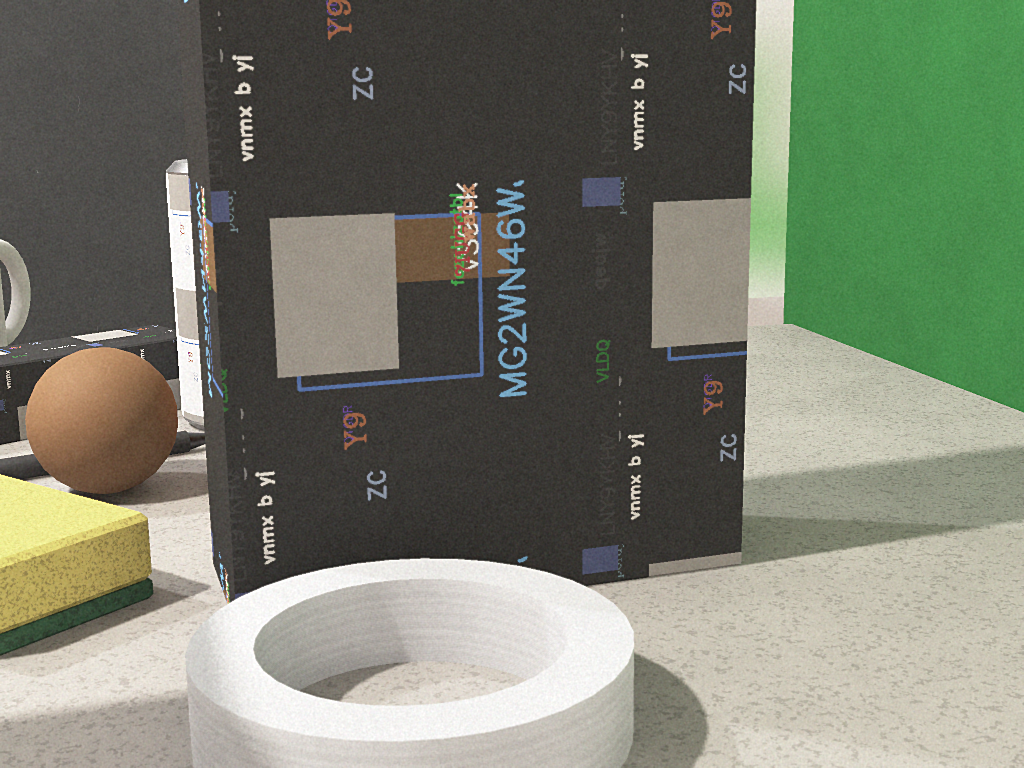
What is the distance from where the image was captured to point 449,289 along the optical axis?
385mm

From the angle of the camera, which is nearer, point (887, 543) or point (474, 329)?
point (474, 329)

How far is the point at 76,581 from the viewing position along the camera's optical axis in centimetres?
39.0

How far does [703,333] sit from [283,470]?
5.32 inches

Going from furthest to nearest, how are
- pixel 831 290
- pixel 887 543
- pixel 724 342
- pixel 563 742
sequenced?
pixel 831 290 > pixel 887 543 > pixel 724 342 > pixel 563 742

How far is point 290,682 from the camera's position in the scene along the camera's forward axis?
1.136 ft

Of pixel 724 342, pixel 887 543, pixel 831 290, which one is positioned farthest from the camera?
pixel 831 290

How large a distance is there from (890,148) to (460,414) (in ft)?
1.415

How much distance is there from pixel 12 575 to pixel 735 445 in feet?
0.721

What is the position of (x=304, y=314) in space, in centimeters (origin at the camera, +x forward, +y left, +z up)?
(37.3, 5.8, 1.9)

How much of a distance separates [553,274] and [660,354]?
0.044 m

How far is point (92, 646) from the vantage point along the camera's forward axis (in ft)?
1.244

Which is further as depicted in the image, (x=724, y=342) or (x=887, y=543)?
(x=887, y=543)

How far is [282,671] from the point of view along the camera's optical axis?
34.2cm

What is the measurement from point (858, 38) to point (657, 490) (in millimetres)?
440

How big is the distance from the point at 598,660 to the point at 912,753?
7.7 cm

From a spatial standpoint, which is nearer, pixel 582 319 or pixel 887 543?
pixel 582 319

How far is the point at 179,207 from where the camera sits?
1.945ft

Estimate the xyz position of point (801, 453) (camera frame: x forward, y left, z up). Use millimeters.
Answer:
(567, -123, -29)

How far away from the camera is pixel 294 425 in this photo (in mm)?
378

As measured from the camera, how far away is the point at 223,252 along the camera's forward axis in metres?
0.362

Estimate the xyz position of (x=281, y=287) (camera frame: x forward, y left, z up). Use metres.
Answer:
(0.369, 0.064, 0.027)

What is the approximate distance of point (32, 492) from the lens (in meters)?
0.431
